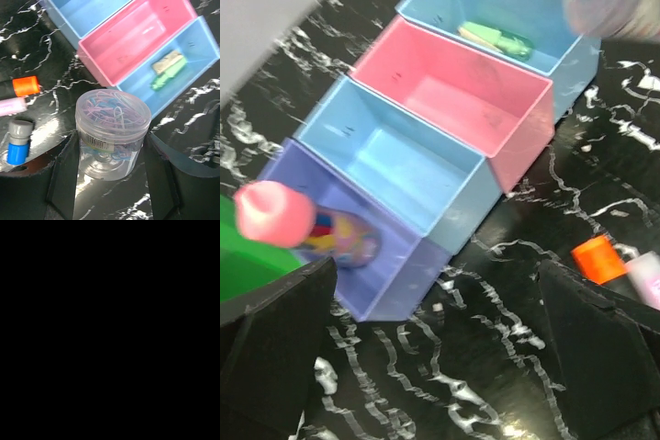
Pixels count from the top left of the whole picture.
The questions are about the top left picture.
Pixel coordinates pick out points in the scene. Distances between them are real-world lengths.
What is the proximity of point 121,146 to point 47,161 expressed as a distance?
5.2 centimetres

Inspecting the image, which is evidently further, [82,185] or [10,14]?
[82,185]

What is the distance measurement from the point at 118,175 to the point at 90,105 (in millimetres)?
59

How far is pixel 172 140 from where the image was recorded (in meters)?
0.36

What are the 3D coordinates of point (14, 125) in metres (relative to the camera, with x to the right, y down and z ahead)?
(-0.138, 0.022, 0.261)

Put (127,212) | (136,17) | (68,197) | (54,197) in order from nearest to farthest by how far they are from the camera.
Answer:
(54,197) → (68,197) → (136,17) → (127,212)

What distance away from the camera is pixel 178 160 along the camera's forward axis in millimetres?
84

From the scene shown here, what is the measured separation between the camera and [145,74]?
330 mm

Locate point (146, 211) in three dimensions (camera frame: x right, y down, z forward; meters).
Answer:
(0.075, 0.207, 0.359)

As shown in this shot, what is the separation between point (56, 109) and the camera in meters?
0.30

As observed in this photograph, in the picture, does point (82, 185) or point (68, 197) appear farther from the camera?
point (82, 185)

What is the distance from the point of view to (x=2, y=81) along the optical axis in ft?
0.90

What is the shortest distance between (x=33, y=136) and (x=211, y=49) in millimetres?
322

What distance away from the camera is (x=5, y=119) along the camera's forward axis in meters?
0.29

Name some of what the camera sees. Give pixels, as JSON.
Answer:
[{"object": "clear jar", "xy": [112, 132]}]

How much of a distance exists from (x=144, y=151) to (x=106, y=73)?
0.20 meters

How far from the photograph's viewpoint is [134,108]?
143mm

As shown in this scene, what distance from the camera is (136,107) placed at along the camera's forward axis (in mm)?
145
